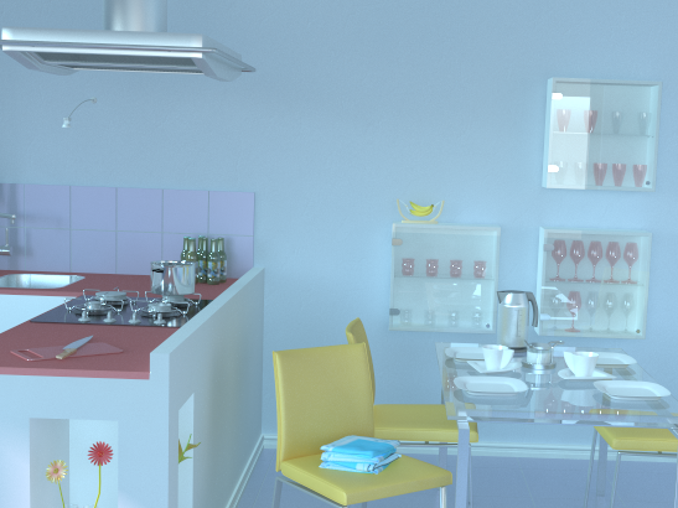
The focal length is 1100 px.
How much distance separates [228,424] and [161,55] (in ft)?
4.32

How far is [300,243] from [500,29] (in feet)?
4.06

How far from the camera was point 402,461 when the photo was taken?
11.0 feet

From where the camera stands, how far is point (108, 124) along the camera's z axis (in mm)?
4746

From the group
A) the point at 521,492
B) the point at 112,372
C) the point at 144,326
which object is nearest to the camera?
the point at 112,372

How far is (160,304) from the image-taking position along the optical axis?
3.73 meters

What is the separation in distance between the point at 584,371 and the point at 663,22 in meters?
1.75

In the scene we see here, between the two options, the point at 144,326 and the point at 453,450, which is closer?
the point at 144,326

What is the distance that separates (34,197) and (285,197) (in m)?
1.07

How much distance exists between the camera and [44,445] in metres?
2.97

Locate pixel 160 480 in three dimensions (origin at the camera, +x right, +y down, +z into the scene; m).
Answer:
(-0.46, 0.58, 2.85)

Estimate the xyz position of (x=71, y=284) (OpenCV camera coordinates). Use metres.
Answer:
(-1.06, 0.12, 4.43)

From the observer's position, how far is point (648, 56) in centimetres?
459

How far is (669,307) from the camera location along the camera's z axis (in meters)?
4.69

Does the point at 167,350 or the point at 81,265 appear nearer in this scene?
the point at 167,350

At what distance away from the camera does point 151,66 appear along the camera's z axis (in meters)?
3.54

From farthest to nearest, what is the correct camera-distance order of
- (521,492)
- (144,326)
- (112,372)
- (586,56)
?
(586,56)
(521,492)
(144,326)
(112,372)

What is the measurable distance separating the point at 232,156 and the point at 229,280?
20.8 inches

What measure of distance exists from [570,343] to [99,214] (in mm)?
2103

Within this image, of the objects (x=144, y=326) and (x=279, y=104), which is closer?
(x=144, y=326)

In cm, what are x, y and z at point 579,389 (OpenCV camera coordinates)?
(77, 43, 347)

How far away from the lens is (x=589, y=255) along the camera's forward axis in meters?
4.53

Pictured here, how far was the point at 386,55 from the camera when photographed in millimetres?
4651
